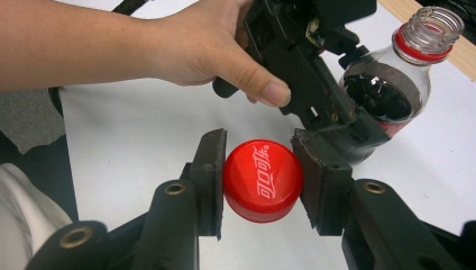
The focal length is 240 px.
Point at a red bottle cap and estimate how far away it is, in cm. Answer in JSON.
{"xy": [264, 181], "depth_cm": 8.2}
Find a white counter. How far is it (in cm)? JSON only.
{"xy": [139, 140], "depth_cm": 26.8}
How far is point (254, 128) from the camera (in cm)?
27.6
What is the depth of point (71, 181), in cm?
30.4
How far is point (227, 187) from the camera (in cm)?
8.4
